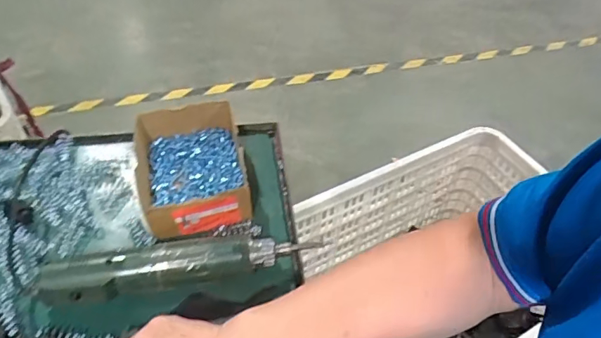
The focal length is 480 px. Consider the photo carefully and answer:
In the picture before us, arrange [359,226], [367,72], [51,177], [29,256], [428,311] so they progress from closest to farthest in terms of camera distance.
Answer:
[428,311] < [29,256] < [51,177] < [359,226] < [367,72]

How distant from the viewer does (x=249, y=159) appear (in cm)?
53.9

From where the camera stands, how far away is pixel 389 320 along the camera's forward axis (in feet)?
1.110

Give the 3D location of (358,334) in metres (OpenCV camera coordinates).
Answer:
(0.040, 0.115, 0.329)

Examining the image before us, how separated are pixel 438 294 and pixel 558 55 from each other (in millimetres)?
2643

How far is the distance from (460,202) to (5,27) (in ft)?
6.071

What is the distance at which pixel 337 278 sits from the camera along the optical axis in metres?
0.355

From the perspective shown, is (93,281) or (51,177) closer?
(93,281)

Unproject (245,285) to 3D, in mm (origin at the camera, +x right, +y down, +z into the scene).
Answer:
(-50, 107, 437)

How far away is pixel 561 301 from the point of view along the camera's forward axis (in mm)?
311

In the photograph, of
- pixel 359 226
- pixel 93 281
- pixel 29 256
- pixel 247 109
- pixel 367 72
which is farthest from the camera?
pixel 367 72

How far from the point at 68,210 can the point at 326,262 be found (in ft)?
2.634

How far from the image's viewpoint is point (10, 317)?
0.412 meters

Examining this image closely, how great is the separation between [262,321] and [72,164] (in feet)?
1.072

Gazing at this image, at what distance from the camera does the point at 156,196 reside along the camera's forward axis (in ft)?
1.659

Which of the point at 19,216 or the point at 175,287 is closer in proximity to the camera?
the point at 175,287

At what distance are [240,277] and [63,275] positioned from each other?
15.2 centimetres

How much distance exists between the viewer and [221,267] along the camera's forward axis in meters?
0.427

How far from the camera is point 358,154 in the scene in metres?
1.666

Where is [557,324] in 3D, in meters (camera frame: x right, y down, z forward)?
(0.171, 0.104, 0.318)

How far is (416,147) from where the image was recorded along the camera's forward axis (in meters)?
2.043

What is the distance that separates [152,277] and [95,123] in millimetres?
1374

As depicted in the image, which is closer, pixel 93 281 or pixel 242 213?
pixel 93 281
